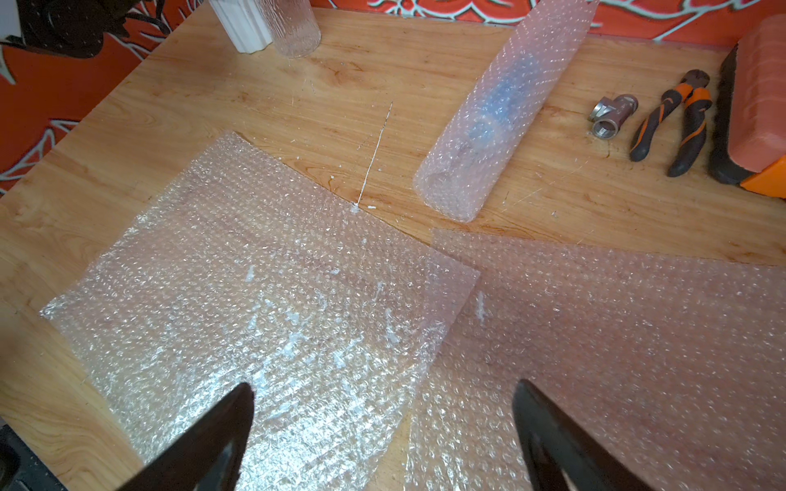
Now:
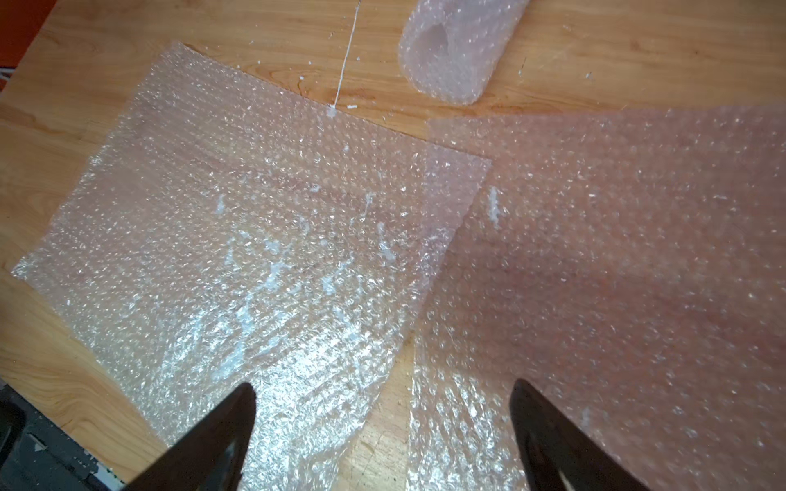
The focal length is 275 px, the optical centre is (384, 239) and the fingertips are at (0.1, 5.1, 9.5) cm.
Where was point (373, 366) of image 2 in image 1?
[373, 440]
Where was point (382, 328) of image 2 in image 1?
[383, 404]
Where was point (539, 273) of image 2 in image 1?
[515, 370]
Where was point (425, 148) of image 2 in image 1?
[429, 253]
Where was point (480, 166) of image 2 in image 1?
[471, 275]
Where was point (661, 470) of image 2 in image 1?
out of view
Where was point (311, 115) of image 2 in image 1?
[337, 210]
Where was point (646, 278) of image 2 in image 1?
[596, 384]
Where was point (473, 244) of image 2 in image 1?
[463, 338]
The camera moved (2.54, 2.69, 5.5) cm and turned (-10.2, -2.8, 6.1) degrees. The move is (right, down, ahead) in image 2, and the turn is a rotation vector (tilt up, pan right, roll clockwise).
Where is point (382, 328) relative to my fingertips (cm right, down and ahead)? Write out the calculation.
Same point in image 1: (383, 404)
Lens distortion: small
With the camera's turn undone = (383, 404) rotated by (10.2, 2.8, -6.1) degrees = (410, 342)
Disparity in x = 410 - 382 = 28 px
Pixels from centre = 410 - 384 = 26 px
Depth = (focal length · move right - pixels from centre · move ahead) / disparity = (275 · 2.54 - 26 · 5.5) / 28 = (698.5 - 143) / 28 = 555.5 / 28 = 19.8 cm
Right of the camera ≈ -0.2 cm
Down from the camera ≈ 6.0 cm
From the fingertips = (right, down, depth) - fingertips = (-0.2, 6.0, 19.8) - (0.1, 5.1, 9.5) = (-0.3, 0.9, 10.3) cm
Is that point where the fingertips would close? no
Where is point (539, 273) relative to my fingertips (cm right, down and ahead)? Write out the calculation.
Same point in image 1: (515, 370)
Lens distortion: small, but non-square pixels can throw off triangulation
Depth by eye ≈ 19.4 cm
Right of the camera = (x - centre x) · depth / focal length = (539 - 384) · 19.4 / 275 = 10.9 cm
Down from the camera = (y - centre y) · depth / focal length = (273 - 239) · 19.4 / 275 = 2.4 cm
From the fingertips = (right, down, depth) - fingertips = (10.9, 2.4, 19.4) - (0.1, 5.1, 9.5) = (10.8, -2.7, 9.9) cm
Is that point where the fingertips would close? no
